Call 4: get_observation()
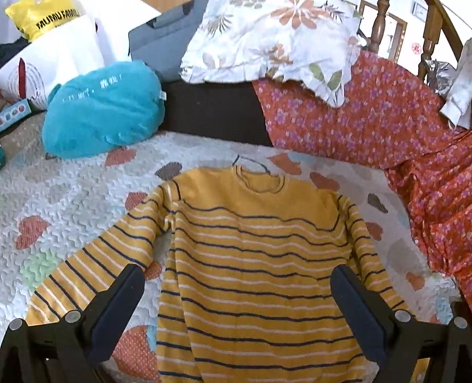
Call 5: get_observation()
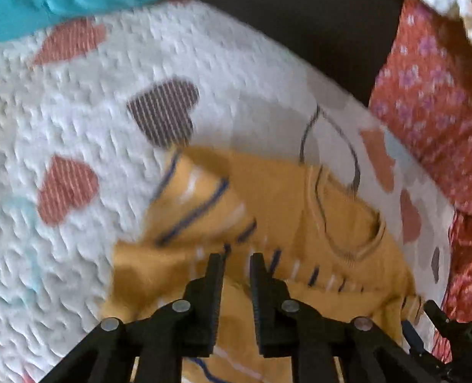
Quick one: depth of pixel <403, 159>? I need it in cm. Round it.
36 cm

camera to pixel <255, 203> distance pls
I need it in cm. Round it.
20 cm

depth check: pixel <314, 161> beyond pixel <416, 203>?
No

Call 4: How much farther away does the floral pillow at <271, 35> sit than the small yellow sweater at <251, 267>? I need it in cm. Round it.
13 cm

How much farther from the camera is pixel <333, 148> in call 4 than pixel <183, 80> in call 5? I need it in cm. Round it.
49 cm

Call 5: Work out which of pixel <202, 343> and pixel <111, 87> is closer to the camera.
Pixel <202, 343>

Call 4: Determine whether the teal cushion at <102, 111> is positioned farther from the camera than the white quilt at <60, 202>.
Yes

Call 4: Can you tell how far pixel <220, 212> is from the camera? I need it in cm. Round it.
46 cm

